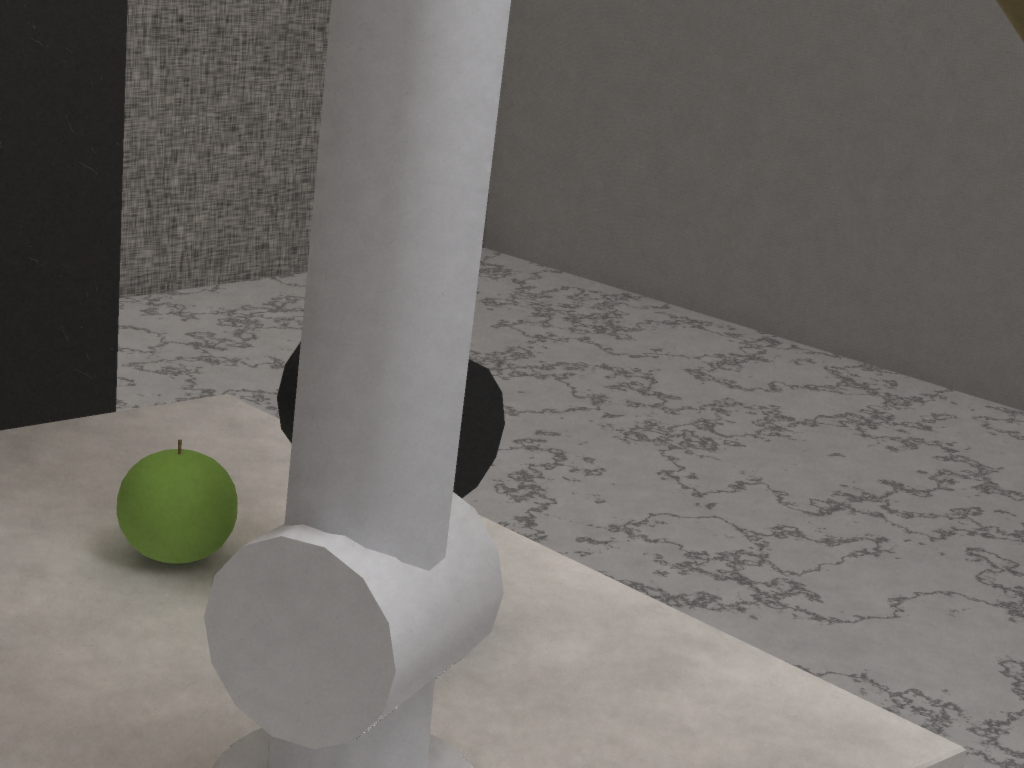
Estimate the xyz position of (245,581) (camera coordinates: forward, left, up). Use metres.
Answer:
(0.920, 0.128, -0.095)

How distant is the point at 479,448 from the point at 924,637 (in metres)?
2.154

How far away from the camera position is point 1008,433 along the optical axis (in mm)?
4377

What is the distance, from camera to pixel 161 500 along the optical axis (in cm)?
128.8

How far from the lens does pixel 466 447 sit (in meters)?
1.200

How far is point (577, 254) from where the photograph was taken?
5.493 metres

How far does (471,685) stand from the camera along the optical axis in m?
1.185

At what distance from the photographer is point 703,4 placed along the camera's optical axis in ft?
16.558

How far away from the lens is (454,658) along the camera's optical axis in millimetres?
966

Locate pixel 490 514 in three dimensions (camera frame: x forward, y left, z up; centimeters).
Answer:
(358.7, 4.0, -24.4)

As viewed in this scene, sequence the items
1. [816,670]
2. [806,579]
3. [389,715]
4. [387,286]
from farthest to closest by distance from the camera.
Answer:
[806,579], [816,670], [389,715], [387,286]

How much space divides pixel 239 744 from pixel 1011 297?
379.0 cm

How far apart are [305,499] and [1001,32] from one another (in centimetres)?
384.8

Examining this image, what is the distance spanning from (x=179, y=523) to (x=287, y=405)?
0.134 metres

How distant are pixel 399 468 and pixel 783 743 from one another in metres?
0.369

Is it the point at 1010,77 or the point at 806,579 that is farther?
the point at 1010,77

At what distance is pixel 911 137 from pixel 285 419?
366.9 cm

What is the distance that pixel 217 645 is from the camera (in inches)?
36.88

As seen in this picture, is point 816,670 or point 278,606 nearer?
point 278,606

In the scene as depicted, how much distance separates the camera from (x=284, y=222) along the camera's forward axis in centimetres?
516.3

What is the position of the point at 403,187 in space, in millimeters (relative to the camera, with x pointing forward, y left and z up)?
(859, 49, 88)

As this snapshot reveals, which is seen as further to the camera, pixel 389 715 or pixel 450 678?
pixel 450 678

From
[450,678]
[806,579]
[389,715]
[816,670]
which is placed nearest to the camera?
[389,715]
